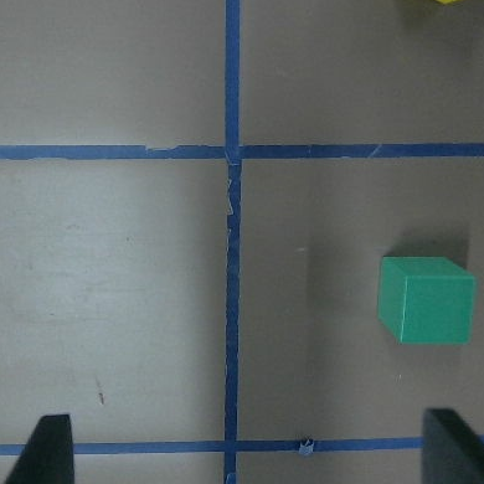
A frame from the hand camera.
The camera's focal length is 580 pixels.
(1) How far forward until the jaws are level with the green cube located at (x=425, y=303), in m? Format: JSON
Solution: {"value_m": 0.231}
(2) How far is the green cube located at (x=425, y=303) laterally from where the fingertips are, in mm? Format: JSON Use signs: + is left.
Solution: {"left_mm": -140}
